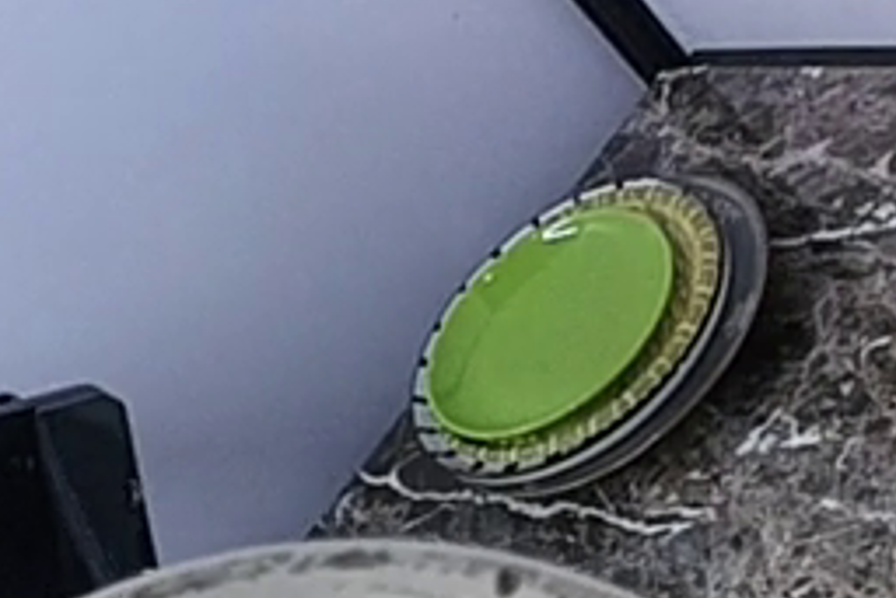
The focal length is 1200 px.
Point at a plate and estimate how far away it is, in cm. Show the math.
Pixel: (547, 323)
Edge pixels: (445, 427), (650, 222)
Span in pixels = sqrt((650 - 445)**2 + (427 - 222)**2) = 290 px
Physical span ~ 15.1 cm
Distance = focal length * physical span / span in pixels = 1200 * 15.1 / 290 = 62.5 cm
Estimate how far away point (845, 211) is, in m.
0.569
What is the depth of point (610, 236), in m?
0.626
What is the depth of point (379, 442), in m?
0.763
